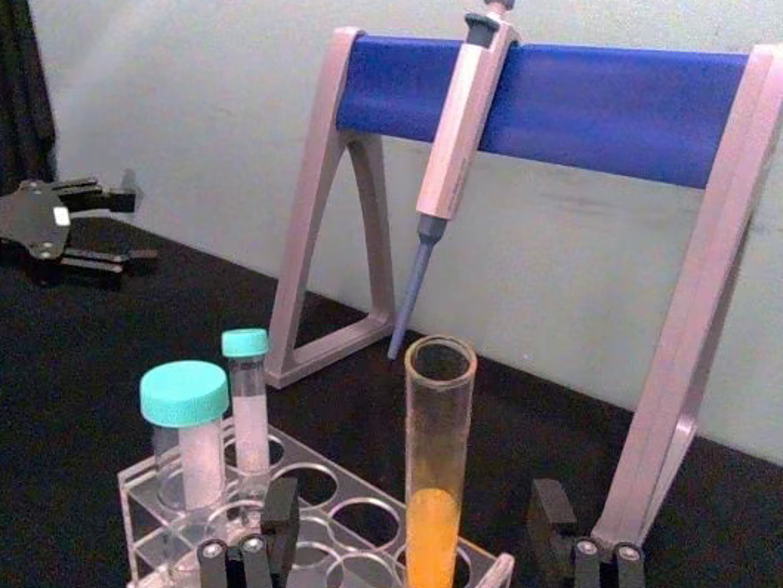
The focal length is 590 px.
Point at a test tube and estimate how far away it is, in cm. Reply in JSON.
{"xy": [438, 461], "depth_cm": 16.3}
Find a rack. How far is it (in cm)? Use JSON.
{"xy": [156, 550], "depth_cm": 26.5}
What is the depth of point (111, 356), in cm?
50.7
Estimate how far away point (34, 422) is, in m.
0.414
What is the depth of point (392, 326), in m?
0.580
